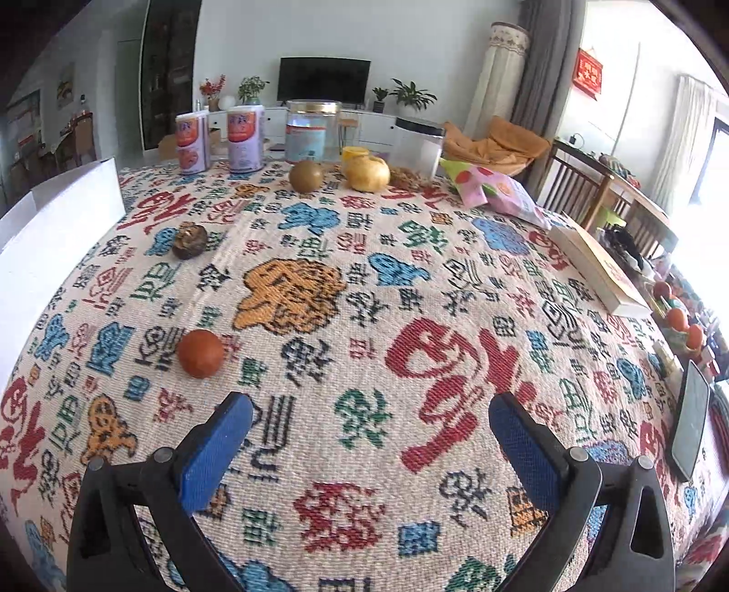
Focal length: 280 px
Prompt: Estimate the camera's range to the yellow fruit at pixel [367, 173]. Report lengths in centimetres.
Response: 36.2

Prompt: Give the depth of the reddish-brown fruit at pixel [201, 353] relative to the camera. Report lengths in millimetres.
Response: 147

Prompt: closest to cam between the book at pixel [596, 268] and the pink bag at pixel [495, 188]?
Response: book

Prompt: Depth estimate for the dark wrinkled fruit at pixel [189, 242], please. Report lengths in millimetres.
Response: 224

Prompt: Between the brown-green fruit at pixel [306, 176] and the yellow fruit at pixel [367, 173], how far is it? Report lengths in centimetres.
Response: 8.7

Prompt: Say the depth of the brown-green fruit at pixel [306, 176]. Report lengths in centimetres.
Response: 33.9

